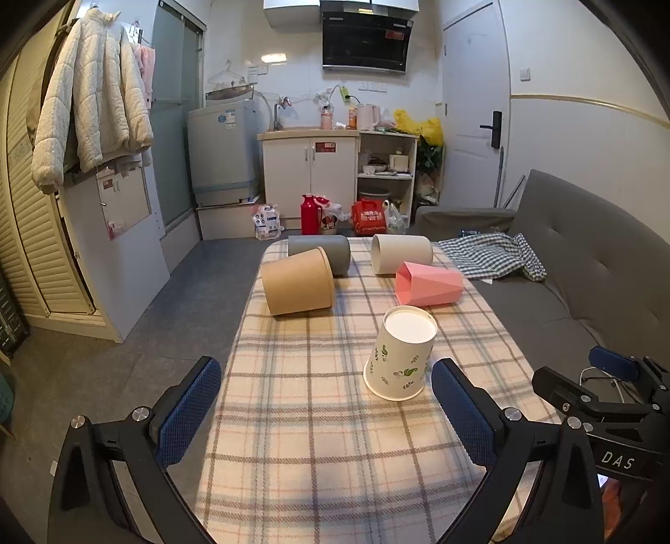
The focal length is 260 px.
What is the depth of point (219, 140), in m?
1.54
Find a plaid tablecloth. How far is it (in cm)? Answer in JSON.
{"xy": [318, 418], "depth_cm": 23.1}
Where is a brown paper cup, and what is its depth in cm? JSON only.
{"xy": [297, 281], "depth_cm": 32.6}
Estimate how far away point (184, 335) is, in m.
1.03
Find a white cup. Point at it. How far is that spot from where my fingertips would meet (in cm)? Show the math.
Where the fingertips would meet: pixel (324, 353), depth ≈ 13.1 cm
White cup: pixel (402, 252), depth ≈ 41.9 cm
Ahead = object depth - fingertip depth = 41.9 - 13.1 = 28.8 cm
Right of the fingertips ≈ 13.0 cm
Down from the fingertips ≈ -9.1 cm
Total distance = √(ahead² + right² + down²) = √(28.8² + 13.0² + (-9.1)²) = 32.9 cm
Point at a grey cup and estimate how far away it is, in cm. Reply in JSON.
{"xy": [336, 254], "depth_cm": 42.0}
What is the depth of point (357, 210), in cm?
186.8
